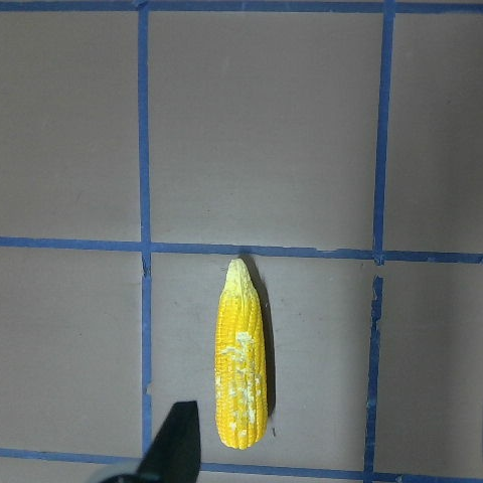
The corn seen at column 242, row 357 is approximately 5 centimetres in width.
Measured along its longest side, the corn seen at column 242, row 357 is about 19 centimetres.
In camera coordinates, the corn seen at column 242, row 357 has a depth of 46 centimetres.
